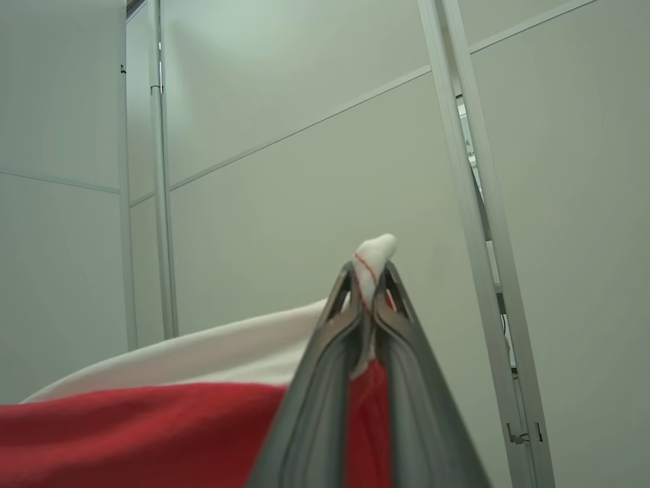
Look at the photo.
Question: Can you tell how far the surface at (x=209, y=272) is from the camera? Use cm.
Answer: About 89.2 centimetres

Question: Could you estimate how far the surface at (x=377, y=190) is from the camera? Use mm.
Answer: About 646 millimetres

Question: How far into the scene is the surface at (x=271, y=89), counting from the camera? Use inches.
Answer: About 30.4 inches

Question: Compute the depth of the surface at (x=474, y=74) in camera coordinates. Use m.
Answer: About 0.555 metres

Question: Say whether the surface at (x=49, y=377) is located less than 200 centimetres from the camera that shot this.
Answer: Yep

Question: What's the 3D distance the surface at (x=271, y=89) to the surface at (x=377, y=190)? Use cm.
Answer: About 35.8 centimetres

